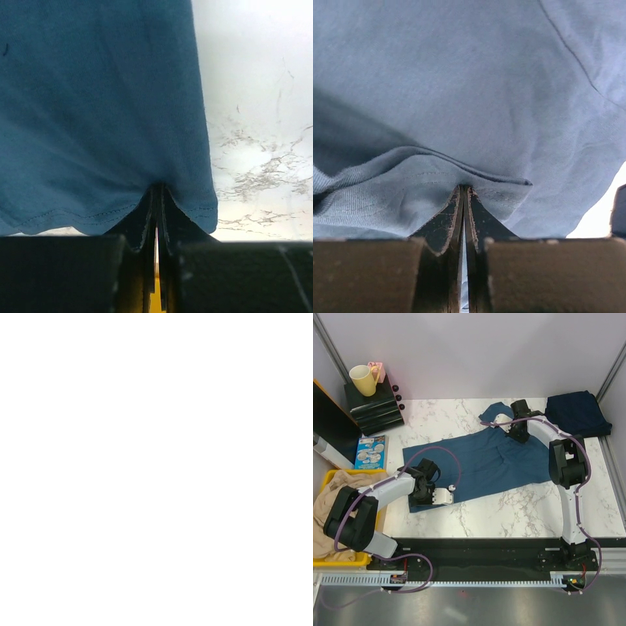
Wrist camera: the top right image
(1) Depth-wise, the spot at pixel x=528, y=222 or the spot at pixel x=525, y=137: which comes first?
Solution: spot at pixel x=525, y=137
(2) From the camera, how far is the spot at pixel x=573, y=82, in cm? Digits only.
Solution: 14.2
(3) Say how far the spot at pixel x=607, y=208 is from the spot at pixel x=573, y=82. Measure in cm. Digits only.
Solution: 14.0
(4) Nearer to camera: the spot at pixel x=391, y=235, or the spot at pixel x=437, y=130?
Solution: spot at pixel x=437, y=130
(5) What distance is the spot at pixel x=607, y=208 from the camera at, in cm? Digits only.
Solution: 22.8
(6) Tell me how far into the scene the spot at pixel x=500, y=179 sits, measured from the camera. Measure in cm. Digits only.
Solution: 15.7
